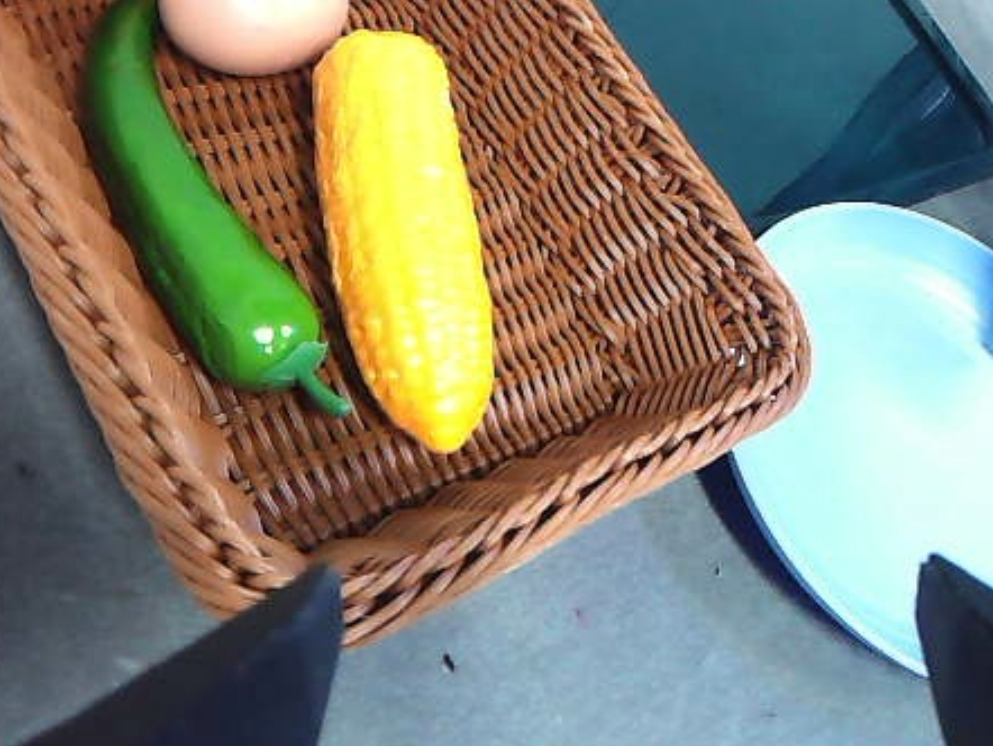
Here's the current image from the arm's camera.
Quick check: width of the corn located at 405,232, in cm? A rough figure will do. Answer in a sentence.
Width-wise, the corn located at 405,232 comes in at 4 centimetres.

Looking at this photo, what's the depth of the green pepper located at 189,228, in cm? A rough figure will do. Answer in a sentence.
The estimated depth of the green pepper located at 189,228 from the camera is 28 centimetres.

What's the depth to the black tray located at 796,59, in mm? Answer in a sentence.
Looking through the camera, the black tray located at 796,59 is about 494 millimetres away.

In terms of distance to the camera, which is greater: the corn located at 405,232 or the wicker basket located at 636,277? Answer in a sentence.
Seen from the camera, of the corn located at 405,232 and the wicker basket located at 636,277 the further one is the wicker basket.

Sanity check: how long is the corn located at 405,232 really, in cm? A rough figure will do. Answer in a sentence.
The true length of the corn located at 405,232, not its pixel size, is 13 centimetres.

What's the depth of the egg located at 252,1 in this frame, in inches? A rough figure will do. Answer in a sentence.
Measured from the camera, the egg located at 252,1 is 13 inches away.

